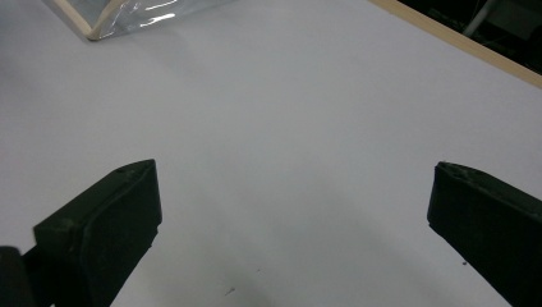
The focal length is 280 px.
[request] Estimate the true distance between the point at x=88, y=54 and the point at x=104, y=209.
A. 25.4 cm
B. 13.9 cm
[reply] A. 25.4 cm
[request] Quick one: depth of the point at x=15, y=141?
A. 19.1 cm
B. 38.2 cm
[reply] A. 19.1 cm
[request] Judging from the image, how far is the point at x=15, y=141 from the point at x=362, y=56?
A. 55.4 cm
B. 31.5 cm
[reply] B. 31.5 cm
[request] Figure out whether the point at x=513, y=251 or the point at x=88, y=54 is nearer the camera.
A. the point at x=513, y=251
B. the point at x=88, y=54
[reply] A. the point at x=513, y=251
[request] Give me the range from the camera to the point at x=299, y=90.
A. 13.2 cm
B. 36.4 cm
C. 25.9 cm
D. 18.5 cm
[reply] C. 25.9 cm
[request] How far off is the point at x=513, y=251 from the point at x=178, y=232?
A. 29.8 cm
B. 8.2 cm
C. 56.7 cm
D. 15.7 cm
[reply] D. 15.7 cm
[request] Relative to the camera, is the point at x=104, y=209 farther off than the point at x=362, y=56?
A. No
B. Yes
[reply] A. No
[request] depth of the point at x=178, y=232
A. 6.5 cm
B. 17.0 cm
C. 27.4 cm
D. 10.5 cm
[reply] B. 17.0 cm
